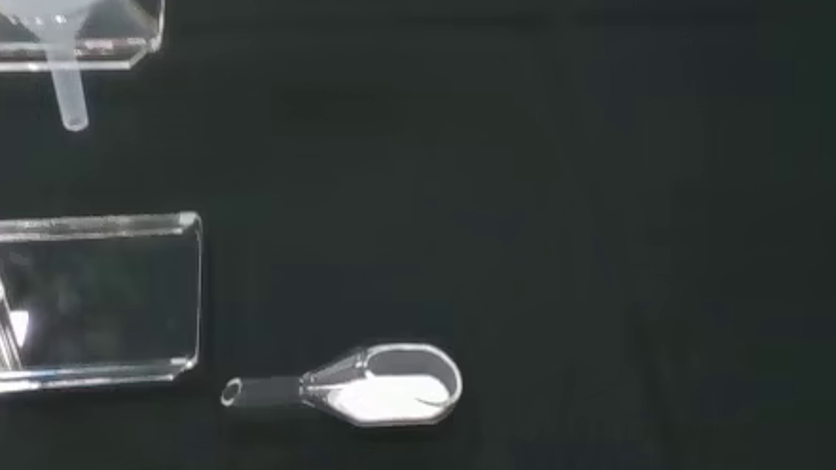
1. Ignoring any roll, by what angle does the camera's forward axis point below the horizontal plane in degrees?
47°.
